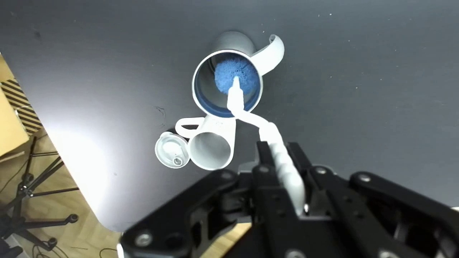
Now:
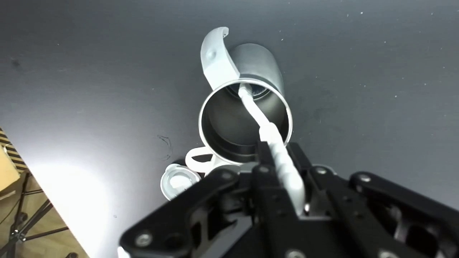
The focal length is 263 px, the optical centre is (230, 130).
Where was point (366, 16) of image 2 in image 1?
[334, 17]
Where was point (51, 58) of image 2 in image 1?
[67, 32]
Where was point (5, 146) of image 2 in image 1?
[16, 109]
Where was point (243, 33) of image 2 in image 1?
[229, 22]
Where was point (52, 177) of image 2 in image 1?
[62, 135]
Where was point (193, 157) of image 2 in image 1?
[182, 126]
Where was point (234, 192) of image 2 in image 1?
on the gripper
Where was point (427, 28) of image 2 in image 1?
[384, 31]
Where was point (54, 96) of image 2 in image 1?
[68, 66]
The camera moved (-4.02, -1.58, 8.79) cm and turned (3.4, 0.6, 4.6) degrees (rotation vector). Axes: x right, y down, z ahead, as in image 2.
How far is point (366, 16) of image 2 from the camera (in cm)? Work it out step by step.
Same point in image 1: (334, 17)
Lens distortion: small
With the camera's turn undone = (334, 17) rotated by (-3.4, -0.6, -4.6) degrees = (320, 28)
Shift in x = 320 - 366 = -46 px
Pixels from centre = 320 - 230 = 90 px
Depth = (focal length · move right - pixels from centre · move ahead) / shift = (263 · (-4.02) - 90 · 8.79) / (-46) = (-1057.26 - 791.1) / (-46) = -1848.36 / (-46) = 40.2 cm
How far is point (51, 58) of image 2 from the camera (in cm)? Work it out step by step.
Same point in image 1: (67, 32)
Lens distortion: small
With the camera's turn undone = (67, 32) rotated by (-3.4, -0.6, -4.6) degrees = (60, 62)
Shift in x = 60 - 51 = 9 px, too small to triangulate
Depth ≈ 47.1 cm
